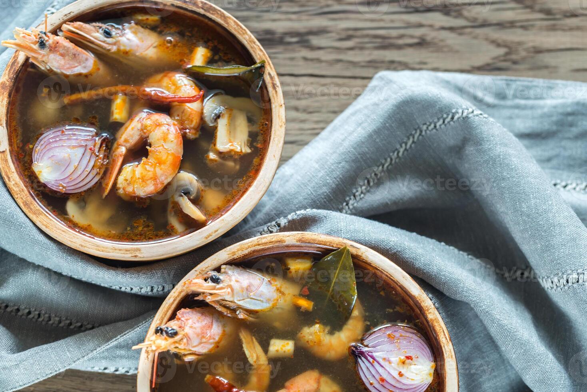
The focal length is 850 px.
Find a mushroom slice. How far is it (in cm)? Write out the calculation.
Location: (185, 199)
Opposite edges: (184, 230), (185, 171)
Span in the image = √((185 − 184)² + (230 − 171)²) = 59 px
Real span ≈ 3.3 cm
Depth = focal length × real span ÷ span in the image = 850 × 3.3 ÷ 59 = 47.5 cm
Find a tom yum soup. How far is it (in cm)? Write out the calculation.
Location: (138, 123)
Opposite edges: (11, 111), (267, 134)
Span in the image = √((267 − 11)² + (134 − 111)²) = 257 px
Real span ≈ 14.7 cm
Depth = focal length × real span ÷ span in the image = 850 × 14.7 ÷ 257 = 48.6 cm
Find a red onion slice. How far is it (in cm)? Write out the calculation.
Location: (70, 158)
Opposite edges: (32, 169), (107, 145)
Span in the image = √((107 − 32)² + (169 − 145)²) = 79 px
Real span ≈ 4.4 cm
Depth = focal length × real span ÷ span in the image = 850 × 4.4 ÷ 79 = 47.3 cm
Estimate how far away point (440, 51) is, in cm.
60.1
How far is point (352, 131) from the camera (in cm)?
54.6
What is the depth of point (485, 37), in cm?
60.2
